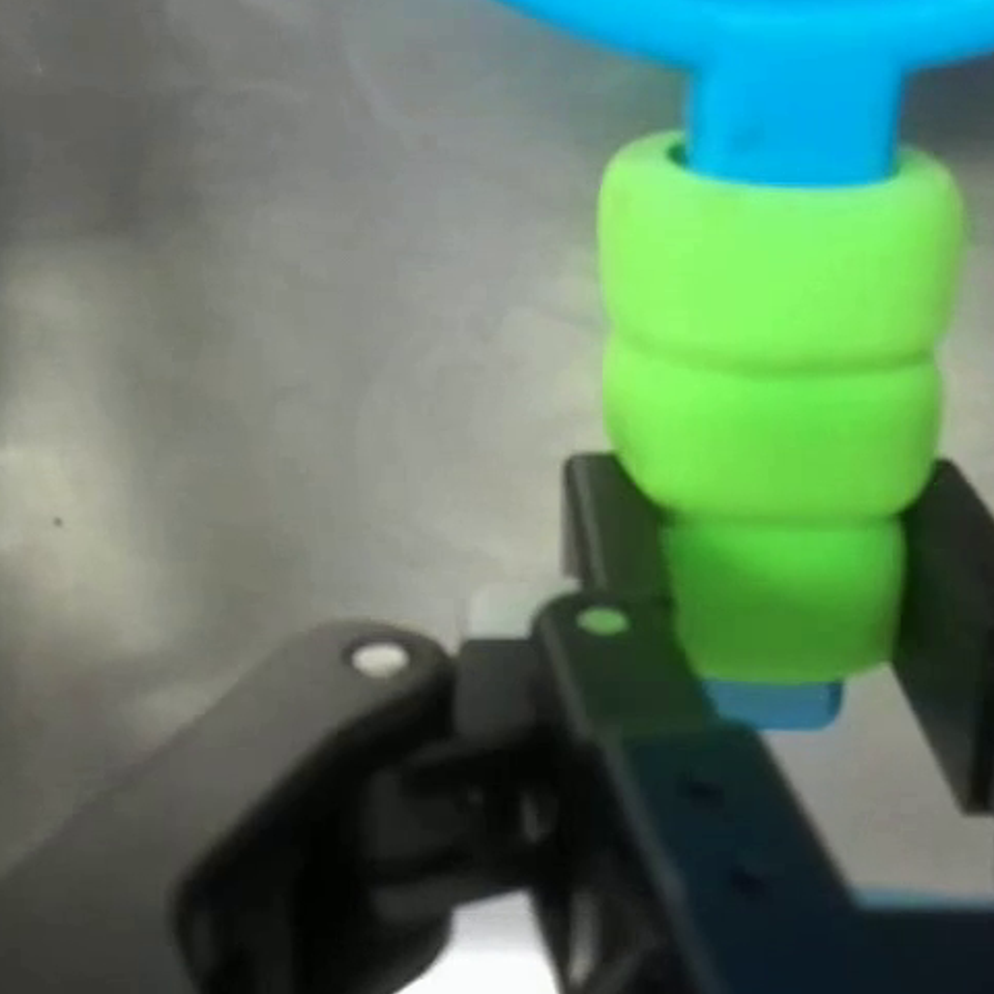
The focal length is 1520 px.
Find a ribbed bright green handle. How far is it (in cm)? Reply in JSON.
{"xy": [775, 280], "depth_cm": 14.5}
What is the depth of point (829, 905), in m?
0.086
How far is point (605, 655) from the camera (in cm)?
12.1
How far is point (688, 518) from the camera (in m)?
0.155
